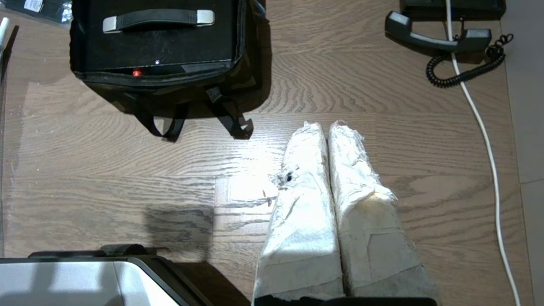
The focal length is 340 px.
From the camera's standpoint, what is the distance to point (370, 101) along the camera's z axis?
707 mm

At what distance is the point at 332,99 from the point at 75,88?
0.568m

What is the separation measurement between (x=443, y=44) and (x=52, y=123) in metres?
0.848

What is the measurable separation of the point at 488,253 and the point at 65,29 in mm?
1027

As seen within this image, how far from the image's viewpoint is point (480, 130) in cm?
66.9

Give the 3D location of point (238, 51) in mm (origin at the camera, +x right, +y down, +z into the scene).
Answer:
(-56, -173, 589)

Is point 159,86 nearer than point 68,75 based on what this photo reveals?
Yes

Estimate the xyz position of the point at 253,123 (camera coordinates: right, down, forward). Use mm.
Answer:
(-36, -63, 725)

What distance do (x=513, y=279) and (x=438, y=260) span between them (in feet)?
0.469

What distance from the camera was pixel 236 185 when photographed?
2.304ft

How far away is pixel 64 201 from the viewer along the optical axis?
73.5 cm

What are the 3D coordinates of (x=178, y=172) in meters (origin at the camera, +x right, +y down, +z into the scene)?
(-0.190, 0.041, 0.721)

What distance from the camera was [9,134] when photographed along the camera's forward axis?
0.782 m

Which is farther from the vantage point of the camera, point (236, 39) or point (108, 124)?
point (108, 124)

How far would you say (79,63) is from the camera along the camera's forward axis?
617 millimetres

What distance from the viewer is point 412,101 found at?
696mm

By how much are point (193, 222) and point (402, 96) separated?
50.1 cm

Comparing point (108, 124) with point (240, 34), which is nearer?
point (240, 34)

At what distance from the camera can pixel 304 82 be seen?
732mm

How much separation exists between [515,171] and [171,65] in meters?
0.687

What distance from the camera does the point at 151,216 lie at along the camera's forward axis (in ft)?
2.325
